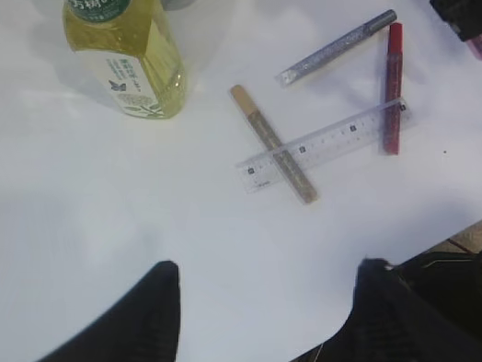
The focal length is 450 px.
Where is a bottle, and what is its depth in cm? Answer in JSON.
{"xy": [116, 26], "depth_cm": 29.0}
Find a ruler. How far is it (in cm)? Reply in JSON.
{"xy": [360, 131], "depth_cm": 42.0}
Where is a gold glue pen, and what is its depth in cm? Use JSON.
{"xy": [288, 166], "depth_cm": 40.8}
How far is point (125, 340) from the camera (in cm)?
8.1
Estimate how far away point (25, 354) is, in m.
0.378
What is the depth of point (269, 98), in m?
0.430
